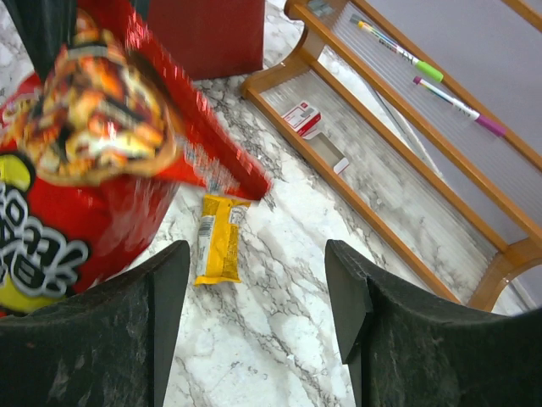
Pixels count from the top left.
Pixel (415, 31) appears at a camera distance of 51.5 cm.
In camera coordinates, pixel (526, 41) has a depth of 43.1 cm.
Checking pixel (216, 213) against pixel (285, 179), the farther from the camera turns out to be pixel (285, 179).
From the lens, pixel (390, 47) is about 46.5 cm away.
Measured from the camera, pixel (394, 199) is 55.0 cm away.
